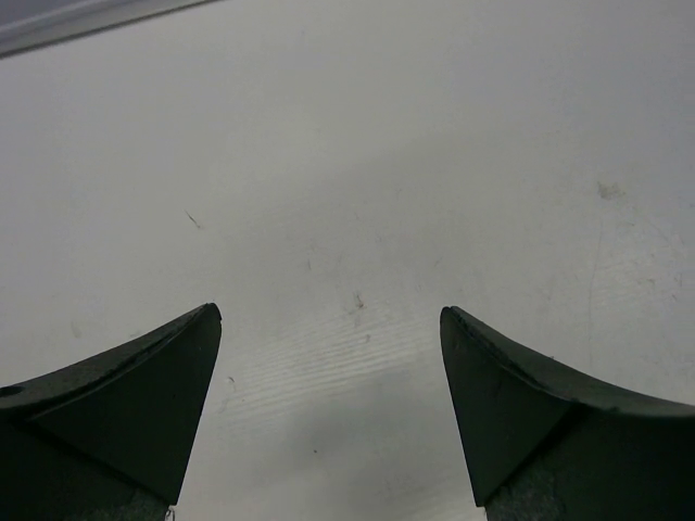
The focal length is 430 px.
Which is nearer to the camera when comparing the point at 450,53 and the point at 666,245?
the point at 666,245

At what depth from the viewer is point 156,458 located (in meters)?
0.10

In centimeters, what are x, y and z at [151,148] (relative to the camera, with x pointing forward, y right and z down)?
(31.9, -14.6, -8.8)

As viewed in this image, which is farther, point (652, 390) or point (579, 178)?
point (579, 178)

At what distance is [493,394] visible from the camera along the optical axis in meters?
0.10

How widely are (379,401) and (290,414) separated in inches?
2.19

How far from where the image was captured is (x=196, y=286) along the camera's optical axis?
0.29m

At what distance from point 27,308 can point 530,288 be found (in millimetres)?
339

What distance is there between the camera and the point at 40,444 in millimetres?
63

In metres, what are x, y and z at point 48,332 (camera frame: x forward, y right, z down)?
(0.284, -0.200, 0.045)

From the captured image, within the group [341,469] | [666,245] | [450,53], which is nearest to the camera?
[341,469]

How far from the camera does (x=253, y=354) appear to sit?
0.899ft

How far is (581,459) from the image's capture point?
0.200ft

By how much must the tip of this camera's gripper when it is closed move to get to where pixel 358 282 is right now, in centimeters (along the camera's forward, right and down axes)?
(13.5, 1.4, -0.6)

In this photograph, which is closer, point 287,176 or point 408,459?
point 408,459

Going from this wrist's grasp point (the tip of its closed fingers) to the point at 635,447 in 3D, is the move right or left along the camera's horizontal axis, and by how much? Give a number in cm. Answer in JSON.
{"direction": "right", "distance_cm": 3.9}

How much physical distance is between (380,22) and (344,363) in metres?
0.27

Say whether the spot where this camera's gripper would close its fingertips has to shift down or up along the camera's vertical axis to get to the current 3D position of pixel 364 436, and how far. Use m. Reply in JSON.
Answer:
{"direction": "down", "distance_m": 0.087}

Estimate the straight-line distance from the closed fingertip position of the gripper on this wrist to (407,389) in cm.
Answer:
13.7

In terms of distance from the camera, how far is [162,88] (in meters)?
0.33

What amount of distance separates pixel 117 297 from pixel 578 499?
0.963 ft

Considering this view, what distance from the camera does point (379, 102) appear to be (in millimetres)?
322

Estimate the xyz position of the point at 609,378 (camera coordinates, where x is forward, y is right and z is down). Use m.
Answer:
(0.259, 0.162, 0.069)

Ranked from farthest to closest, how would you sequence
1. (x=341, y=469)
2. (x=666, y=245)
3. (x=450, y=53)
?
(x=450, y=53), (x=666, y=245), (x=341, y=469)

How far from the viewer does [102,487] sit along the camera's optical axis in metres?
0.08

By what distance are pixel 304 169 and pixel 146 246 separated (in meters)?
0.12

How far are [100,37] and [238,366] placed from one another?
297 mm
